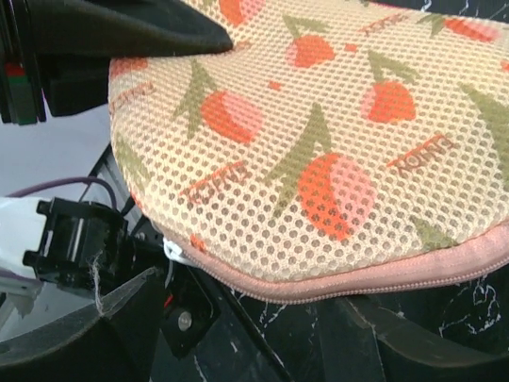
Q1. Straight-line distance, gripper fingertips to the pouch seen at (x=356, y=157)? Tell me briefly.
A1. 6.0 centimeters away.

